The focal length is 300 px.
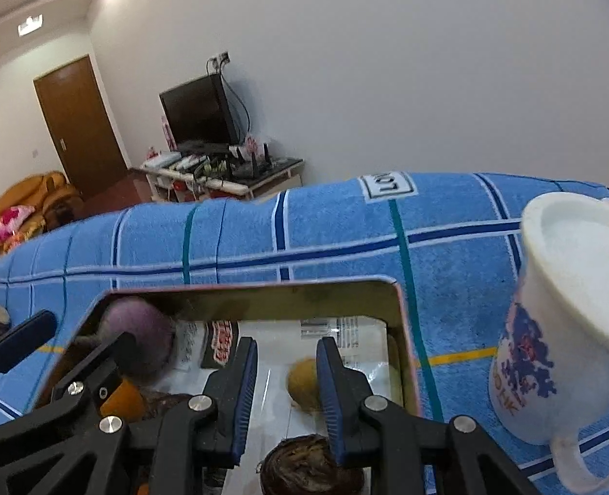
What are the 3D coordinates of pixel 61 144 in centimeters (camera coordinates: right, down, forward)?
(-330.6, -152.9, 291.9)

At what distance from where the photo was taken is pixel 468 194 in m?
0.186

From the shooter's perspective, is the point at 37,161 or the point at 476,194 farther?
the point at 37,161

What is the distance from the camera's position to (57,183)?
2627mm

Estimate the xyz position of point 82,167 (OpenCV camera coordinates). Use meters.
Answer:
(-3.109, -1.214, 3.257)

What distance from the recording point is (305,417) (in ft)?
0.454

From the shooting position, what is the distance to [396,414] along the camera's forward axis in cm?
6.8

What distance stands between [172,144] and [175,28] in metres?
0.962

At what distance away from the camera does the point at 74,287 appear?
225 mm

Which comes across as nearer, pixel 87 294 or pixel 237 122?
pixel 87 294

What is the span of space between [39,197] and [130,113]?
1499 mm

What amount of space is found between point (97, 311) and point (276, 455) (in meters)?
0.157

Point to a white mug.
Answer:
(586, 303)

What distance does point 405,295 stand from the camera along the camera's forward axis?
17.5 cm

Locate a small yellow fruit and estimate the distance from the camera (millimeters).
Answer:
(304, 384), 137 millimeters

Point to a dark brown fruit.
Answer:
(304,479)

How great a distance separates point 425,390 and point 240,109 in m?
1.739

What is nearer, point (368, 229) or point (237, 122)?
point (368, 229)

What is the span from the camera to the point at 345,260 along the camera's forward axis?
0.186m

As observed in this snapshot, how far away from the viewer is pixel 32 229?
1581 mm
